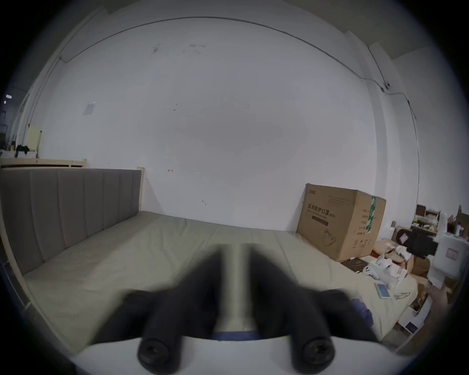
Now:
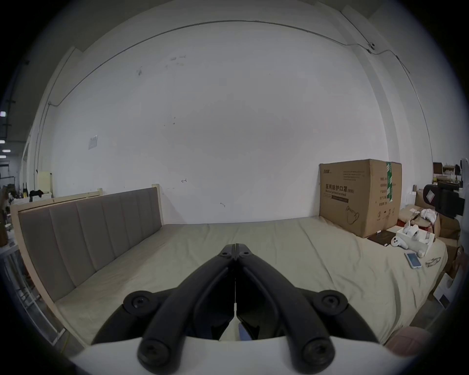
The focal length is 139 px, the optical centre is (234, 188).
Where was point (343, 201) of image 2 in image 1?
[323, 223]
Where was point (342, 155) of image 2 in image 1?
[330, 180]
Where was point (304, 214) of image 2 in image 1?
[281, 228]
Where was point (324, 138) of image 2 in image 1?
[317, 159]
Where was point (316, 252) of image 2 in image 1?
[289, 267]
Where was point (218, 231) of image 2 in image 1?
[195, 228]
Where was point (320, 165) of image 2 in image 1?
[307, 184]
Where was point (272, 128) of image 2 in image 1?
[270, 139]
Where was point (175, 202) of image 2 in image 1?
[157, 190]
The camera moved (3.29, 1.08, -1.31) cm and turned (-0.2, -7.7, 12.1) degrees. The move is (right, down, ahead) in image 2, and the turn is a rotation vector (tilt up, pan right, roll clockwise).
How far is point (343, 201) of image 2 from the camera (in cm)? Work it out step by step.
In image 1: (323, 223)
Lens distortion: too large to triangulate
Estimated depth: about 83.6 cm
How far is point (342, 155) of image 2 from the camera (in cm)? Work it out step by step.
In image 1: (330, 180)
Lens distortion: too large to triangulate
Estimated depth: about 114.9 cm
